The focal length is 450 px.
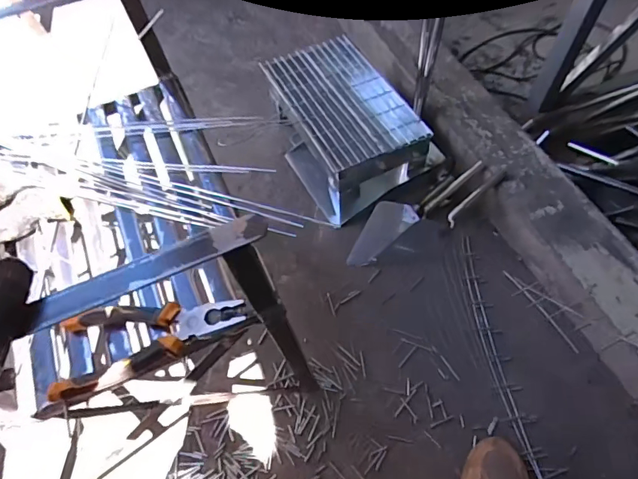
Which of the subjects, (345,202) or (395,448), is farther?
(345,202)

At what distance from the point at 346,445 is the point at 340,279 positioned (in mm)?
313

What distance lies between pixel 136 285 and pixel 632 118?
144.9cm

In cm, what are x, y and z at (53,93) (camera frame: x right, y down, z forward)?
(-91.5, -50.4, 156.6)

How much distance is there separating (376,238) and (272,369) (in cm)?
33.9

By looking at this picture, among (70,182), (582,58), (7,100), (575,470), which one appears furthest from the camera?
(7,100)

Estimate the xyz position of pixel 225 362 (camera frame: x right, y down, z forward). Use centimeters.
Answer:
(-18.3, 24.0, 88.7)

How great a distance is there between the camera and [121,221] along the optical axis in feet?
1.794

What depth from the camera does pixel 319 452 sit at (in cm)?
77.8

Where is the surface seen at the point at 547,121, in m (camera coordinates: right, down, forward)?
(0.621, -0.321, 1.235)

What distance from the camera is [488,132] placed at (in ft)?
3.310

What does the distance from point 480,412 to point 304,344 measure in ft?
1.109

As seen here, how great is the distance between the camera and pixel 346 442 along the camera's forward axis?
30.98 inches

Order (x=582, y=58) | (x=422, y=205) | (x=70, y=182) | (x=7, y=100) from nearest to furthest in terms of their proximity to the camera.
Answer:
(x=70, y=182) < (x=422, y=205) < (x=582, y=58) < (x=7, y=100)

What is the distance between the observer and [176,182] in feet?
1.875

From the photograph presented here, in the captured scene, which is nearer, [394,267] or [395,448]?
[395,448]

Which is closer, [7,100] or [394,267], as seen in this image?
[394,267]

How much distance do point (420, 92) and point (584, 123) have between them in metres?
0.549

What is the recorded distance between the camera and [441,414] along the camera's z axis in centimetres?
80.4

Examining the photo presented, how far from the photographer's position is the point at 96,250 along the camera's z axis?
1.751 ft

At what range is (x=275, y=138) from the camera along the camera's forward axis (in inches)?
45.82

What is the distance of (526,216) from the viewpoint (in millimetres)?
906

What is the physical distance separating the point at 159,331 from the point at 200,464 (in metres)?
0.428
